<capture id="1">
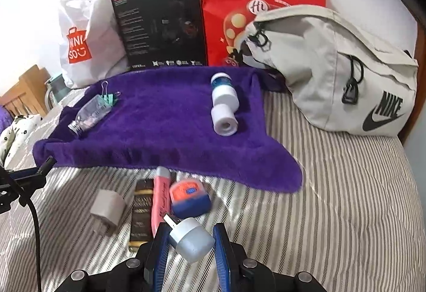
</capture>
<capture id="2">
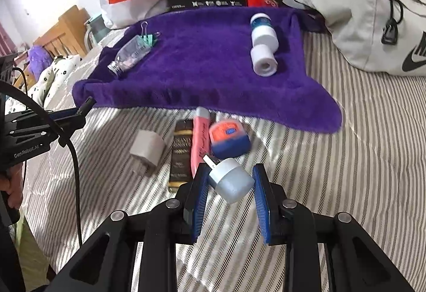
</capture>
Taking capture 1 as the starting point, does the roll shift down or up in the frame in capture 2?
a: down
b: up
b
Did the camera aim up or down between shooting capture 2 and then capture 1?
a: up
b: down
a
